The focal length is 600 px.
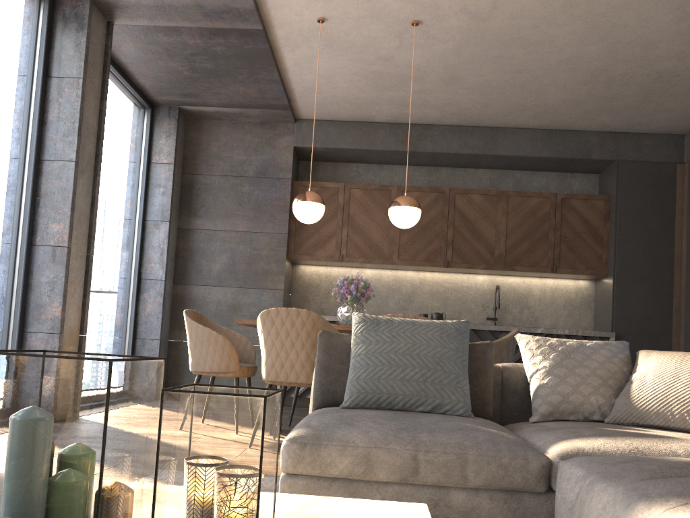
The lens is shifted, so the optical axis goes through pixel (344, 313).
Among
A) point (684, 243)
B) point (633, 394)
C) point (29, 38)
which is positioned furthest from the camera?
point (684, 243)

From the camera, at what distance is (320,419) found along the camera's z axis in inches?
81.2

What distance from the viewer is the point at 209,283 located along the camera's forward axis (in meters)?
6.33

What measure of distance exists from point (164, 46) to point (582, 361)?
13.8 feet

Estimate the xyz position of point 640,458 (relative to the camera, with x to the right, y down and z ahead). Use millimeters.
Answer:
(811, 397, 1633)

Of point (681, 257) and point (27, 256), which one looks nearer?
point (27, 256)

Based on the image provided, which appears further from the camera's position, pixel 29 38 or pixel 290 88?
pixel 290 88

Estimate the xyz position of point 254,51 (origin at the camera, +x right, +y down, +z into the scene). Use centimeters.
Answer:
(-74, -215, 489)

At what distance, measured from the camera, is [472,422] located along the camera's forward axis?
215 centimetres

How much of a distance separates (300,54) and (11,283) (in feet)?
9.49

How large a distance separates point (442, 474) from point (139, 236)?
4954mm

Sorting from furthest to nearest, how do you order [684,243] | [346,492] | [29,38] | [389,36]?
[684,243] > [389,36] > [29,38] > [346,492]

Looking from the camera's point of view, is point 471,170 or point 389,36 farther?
point 471,170

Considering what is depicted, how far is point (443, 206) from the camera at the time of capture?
6.40m

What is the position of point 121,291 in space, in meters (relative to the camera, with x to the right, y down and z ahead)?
(-2.14, -0.21, 5.71)

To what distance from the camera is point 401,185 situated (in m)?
6.43

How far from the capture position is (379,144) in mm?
6334

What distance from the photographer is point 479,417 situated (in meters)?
2.44

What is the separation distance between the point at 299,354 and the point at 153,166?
3581mm

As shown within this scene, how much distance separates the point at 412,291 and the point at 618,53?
9.98 feet

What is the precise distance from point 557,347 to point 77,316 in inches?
133

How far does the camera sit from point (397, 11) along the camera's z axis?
428cm

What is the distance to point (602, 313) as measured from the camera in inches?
250
